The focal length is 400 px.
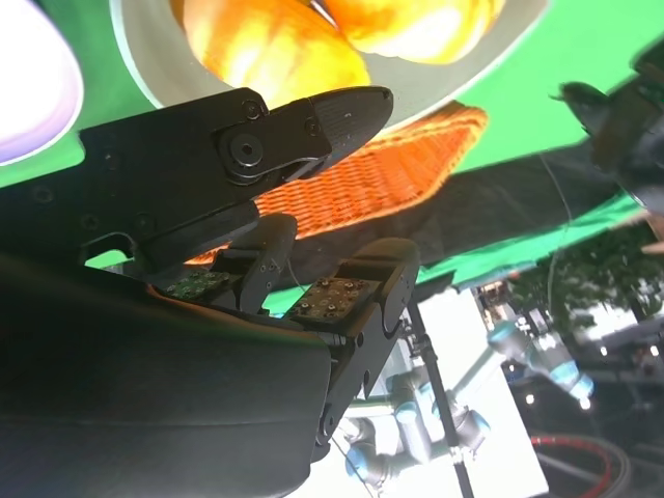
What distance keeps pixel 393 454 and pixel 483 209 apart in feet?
3.805

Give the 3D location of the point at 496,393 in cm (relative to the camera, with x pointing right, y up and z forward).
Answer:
(72.8, -66.9, 183.3)

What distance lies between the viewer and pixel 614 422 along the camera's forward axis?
4283 millimetres

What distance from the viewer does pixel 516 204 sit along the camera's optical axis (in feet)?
3.163

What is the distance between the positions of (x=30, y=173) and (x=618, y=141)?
420 mm

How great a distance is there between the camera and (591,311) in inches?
146.97

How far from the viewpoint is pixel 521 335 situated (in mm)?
1467

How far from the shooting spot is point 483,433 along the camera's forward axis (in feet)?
5.162

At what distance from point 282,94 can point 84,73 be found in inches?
6.68

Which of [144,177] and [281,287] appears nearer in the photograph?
[144,177]

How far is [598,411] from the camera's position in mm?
4366

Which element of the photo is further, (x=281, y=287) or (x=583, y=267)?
(x=583, y=267)

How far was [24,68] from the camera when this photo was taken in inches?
9.51

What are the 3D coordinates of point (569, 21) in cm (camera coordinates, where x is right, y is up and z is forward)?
(22.4, 21.9, 38.5)

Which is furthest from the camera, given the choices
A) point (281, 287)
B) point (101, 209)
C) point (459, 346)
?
point (459, 346)

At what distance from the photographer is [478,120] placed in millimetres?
316

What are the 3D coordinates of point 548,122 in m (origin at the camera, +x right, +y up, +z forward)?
(0.318, 0.188, 0.603)

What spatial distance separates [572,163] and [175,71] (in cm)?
103.1

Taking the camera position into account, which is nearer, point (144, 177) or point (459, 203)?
point (144, 177)

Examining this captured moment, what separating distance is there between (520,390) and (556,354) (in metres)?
3.973

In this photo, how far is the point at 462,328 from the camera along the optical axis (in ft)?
6.370

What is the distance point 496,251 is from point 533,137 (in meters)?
0.486

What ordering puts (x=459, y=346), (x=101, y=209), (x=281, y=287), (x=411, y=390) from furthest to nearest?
(x=459, y=346)
(x=411, y=390)
(x=281, y=287)
(x=101, y=209)
